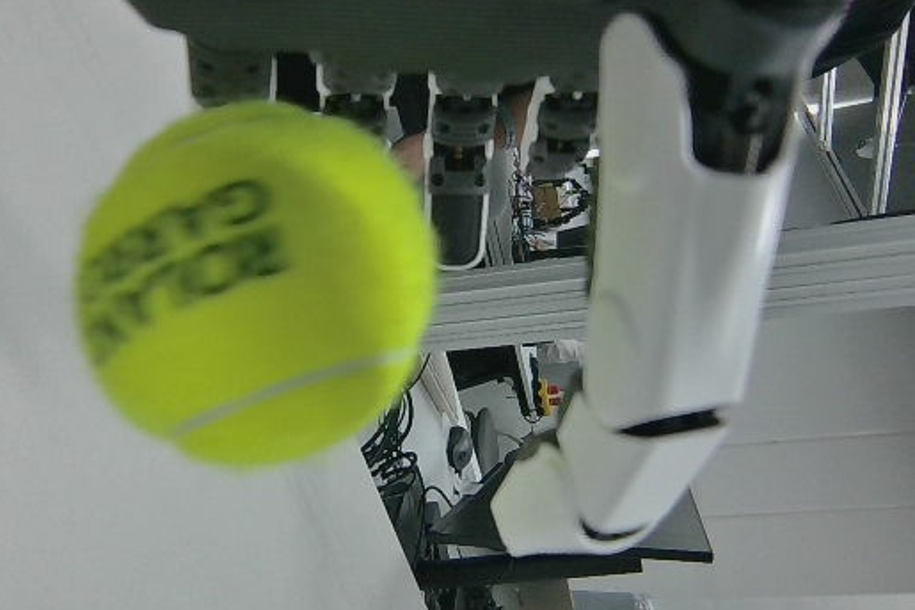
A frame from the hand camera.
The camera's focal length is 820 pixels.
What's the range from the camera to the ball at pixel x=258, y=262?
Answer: 0.096m
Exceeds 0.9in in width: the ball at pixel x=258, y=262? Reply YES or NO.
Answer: YES
